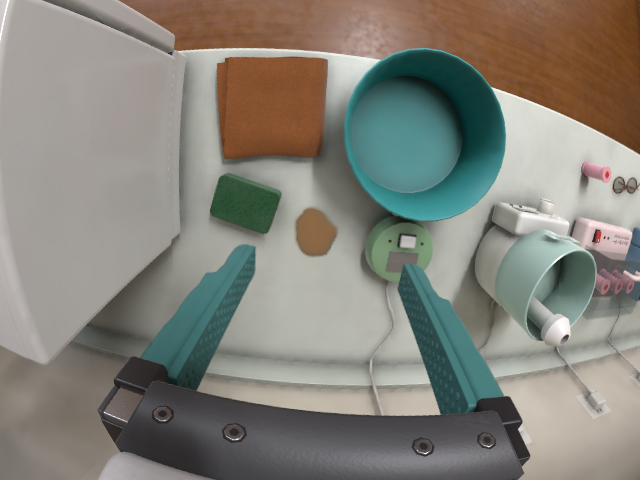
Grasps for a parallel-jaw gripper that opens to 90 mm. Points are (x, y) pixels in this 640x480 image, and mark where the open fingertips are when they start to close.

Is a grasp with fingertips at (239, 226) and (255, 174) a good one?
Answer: Yes

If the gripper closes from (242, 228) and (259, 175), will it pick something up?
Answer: Yes

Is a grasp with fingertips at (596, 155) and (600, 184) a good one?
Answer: Yes

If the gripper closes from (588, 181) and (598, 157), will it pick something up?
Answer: Yes

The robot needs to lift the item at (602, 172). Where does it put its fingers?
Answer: [[594, 184], [597, 159]]

